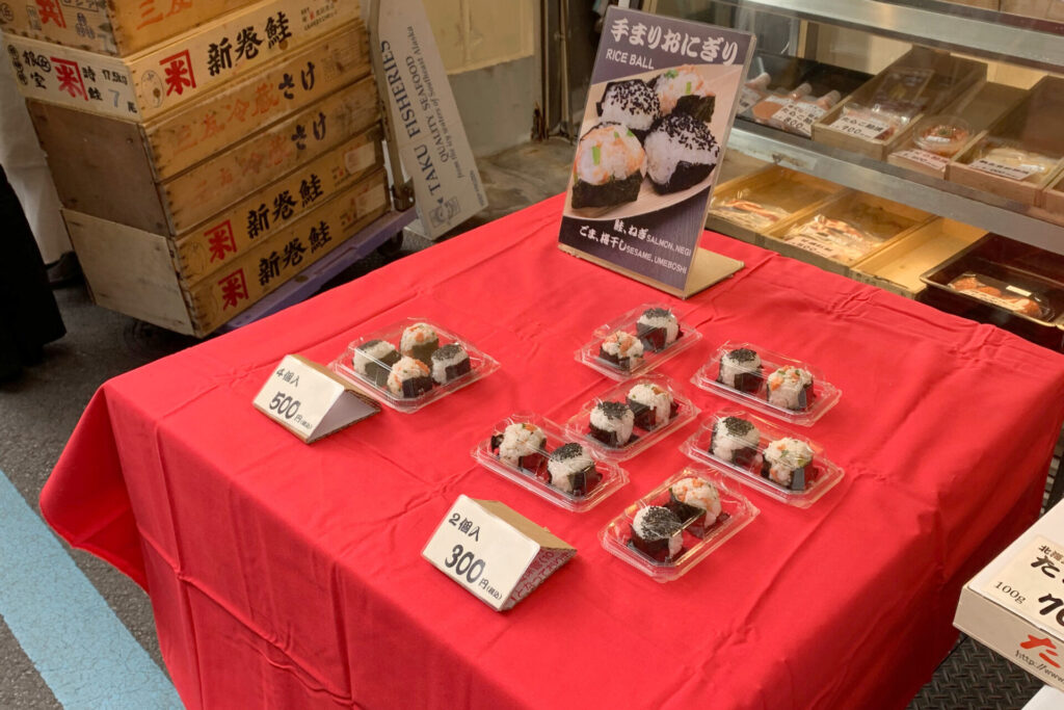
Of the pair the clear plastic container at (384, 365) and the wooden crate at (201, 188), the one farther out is the wooden crate.
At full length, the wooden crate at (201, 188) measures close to 52.4 cm.
